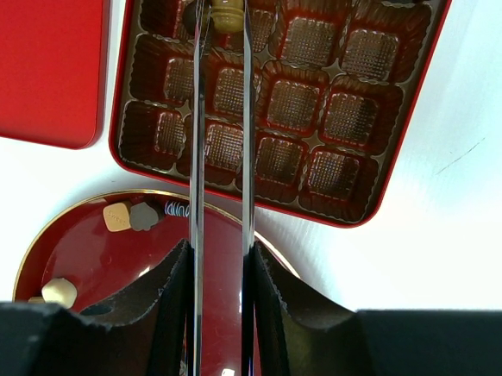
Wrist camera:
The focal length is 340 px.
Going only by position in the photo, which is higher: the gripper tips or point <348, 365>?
the gripper tips
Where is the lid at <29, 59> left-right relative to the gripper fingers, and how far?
17.1 centimetres left
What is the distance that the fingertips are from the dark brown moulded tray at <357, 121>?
15.5 centimetres
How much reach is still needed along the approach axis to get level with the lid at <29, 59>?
20.3 centimetres
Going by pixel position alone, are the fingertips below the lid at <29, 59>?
yes
